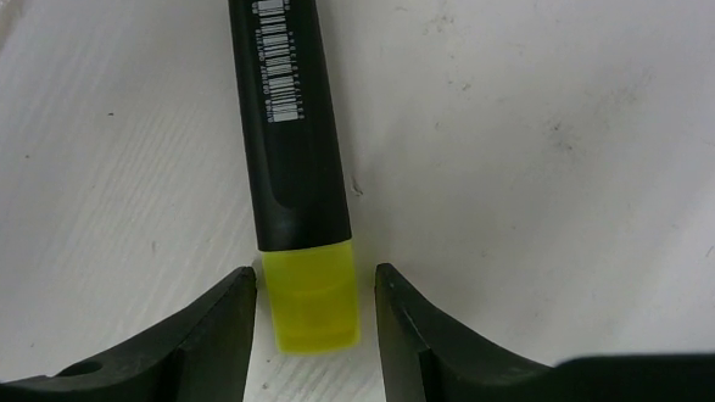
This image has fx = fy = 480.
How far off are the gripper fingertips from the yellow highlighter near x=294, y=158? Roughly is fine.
39 millimeters

